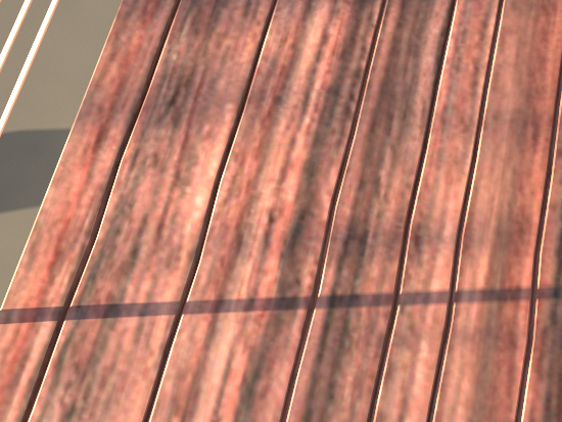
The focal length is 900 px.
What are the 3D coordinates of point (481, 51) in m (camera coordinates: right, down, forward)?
(0.33, -0.27, 1.51)

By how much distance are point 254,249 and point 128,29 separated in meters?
0.46

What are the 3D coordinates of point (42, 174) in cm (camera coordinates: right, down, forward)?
(-289, -45, 1082)

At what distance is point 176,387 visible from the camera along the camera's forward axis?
1.26 metres

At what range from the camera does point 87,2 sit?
11.7 m

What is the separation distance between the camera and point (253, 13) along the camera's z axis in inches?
60.4

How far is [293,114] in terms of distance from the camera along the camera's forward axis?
1.45 meters

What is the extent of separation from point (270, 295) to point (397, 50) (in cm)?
48

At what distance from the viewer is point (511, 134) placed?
144cm

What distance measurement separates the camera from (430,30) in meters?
1.52

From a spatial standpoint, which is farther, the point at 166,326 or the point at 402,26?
the point at 402,26

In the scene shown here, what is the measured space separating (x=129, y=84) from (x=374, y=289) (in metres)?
0.52

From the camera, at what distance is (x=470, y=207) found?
1384 millimetres

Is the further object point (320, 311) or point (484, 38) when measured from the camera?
point (484, 38)

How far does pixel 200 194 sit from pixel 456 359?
449 millimetres

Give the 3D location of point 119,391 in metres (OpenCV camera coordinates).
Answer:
(-0.23, 0.25, 1.26)

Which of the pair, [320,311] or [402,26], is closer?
[320,311]

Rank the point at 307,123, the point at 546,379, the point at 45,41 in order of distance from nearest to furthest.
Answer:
the point at 546,379 → the point at 307,123 → the point at 45,41

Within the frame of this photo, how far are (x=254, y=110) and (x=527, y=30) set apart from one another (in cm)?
48

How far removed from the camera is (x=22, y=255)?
52.8 inches

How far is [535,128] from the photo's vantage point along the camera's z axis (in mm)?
1446

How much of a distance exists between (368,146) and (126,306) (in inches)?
17.7

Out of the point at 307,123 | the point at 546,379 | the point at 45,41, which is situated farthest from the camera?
the point at 45,41
